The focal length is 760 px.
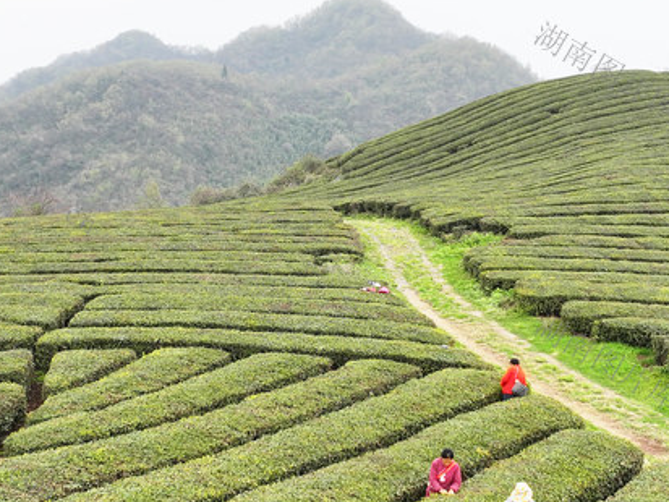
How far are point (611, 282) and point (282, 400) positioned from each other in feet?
49.9

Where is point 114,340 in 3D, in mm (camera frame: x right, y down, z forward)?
(-6550, 2737, 22609)

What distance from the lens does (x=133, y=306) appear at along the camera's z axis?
85.2 feet

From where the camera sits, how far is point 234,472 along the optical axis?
1518 centimetres

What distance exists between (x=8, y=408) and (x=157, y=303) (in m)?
8.43

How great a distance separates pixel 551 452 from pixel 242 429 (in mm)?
6914

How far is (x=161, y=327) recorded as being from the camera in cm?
2365

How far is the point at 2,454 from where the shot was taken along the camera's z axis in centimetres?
1704

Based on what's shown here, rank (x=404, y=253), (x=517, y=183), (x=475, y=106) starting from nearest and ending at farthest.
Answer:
(x=404, y=253)
(x=517, y=183)
(x=475, y=106)

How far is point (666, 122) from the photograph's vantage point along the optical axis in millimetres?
58889

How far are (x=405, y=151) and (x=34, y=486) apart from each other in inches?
2328

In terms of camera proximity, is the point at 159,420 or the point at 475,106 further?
the point at 475,106

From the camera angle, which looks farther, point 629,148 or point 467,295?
point 629,148

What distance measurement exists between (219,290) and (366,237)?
14443 millimetres

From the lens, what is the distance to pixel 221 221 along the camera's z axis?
4218cm

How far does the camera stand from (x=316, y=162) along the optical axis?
7725 centimetres

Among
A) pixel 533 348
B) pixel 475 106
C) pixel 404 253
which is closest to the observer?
pixel 533 348

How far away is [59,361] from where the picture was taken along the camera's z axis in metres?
21.2

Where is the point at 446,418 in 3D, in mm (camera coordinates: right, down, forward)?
(2744, 4137, 18273)

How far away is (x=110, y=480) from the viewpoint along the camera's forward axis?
15.1 meters

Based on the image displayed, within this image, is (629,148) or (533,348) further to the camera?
(629,148)

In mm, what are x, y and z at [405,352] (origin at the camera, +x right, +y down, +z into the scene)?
(2089, 2997, 21897)

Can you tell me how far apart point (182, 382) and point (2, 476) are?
19.1ft
